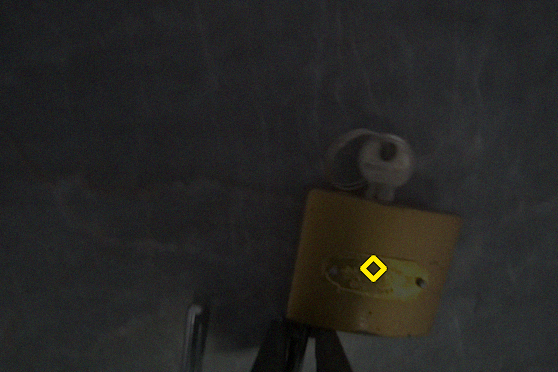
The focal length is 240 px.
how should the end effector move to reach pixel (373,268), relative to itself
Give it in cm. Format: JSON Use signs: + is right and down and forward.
{"right_cm": 2.5, "down_cm": -3.7, "forward_cm": -0.5}
